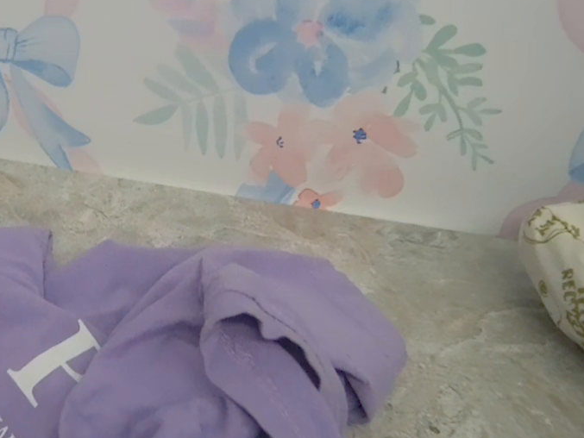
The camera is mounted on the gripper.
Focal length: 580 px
I need the actual distance from the point at (x=320, y=433) to the point at (x=480, y=385), not the on-screen one.
Approx. 16.7 centimetres

What's the camera depth reading for the point at (x=373, y=327)?
Approx. 38.5 centimetres

What distance is the point at (x=47, y=319) from the camera at?
Approx. 29.9 centimetres

Depth to the point at (x=276, y=182), please.
Approx. 56.9 centimetres

